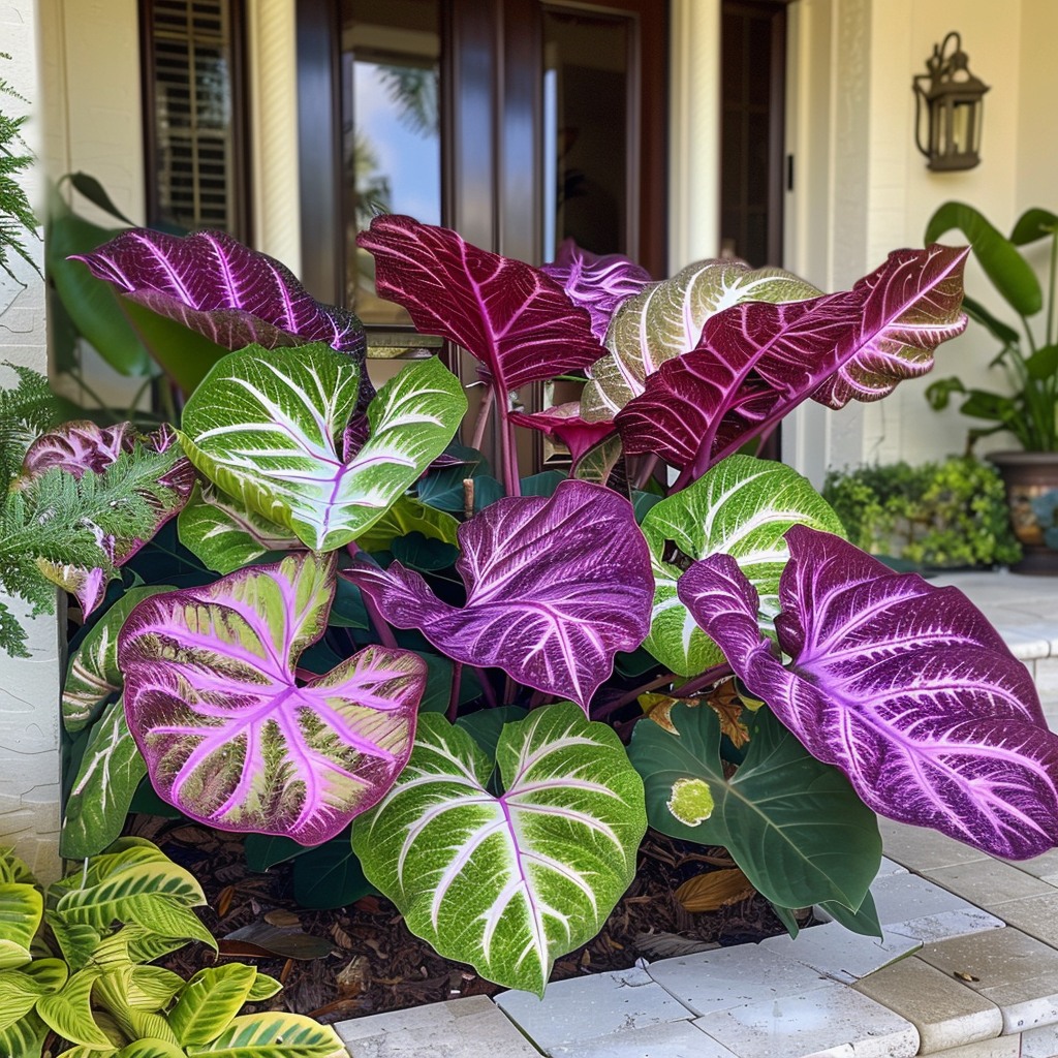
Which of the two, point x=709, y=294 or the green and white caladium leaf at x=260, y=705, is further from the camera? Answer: Point x=709, y=294.
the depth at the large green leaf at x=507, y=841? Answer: 195.3 cm.
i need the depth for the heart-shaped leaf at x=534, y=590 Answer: 196.9 cm.
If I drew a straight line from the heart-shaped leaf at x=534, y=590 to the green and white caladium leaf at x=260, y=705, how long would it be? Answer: 34.6 cm.
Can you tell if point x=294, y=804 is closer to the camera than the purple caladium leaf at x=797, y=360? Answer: Yes.
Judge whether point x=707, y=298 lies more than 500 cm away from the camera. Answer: No.
